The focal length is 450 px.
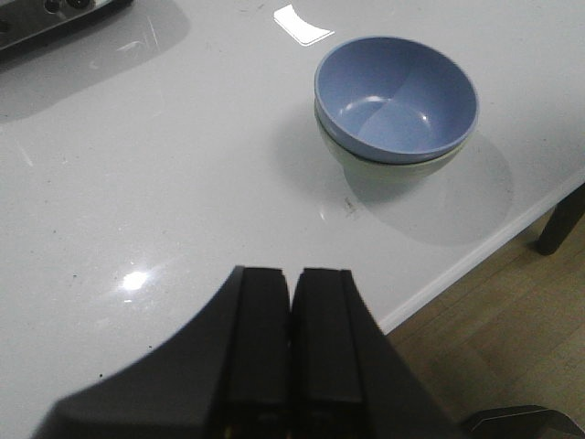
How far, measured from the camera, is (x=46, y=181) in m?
0.429

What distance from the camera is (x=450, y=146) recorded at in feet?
1.089

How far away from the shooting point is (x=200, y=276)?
0.363m

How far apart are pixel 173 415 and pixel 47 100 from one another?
0.517m

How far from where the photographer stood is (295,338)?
0.094 m

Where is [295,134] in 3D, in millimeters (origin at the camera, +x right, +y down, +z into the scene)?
(2, -63, 439)

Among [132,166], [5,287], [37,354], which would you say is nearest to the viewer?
[37,354]

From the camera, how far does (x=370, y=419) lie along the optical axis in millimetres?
67

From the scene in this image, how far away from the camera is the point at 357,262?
0.360m

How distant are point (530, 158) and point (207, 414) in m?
0.413

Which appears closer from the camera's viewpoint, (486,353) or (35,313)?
(35,313)

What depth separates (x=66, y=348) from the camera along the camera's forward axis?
338mm

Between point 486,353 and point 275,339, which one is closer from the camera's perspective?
point 275,339

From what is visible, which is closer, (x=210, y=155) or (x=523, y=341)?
(x=210, y=155)

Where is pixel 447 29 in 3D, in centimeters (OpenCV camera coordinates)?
(17.4, -19.1, 50.9)

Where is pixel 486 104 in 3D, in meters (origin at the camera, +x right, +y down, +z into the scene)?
(0.190, -0.093, 0.443)

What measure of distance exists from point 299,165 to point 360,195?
65 mm

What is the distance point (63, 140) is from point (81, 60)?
0.404 ft

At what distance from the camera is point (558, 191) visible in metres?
0.384

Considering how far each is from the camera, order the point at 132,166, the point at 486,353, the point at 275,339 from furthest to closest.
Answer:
the point at 486,353, the point at 132,166, the point at 275,339

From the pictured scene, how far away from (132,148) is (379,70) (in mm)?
250

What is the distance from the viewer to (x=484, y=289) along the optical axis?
1132 mm

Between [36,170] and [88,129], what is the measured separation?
0.209 ft
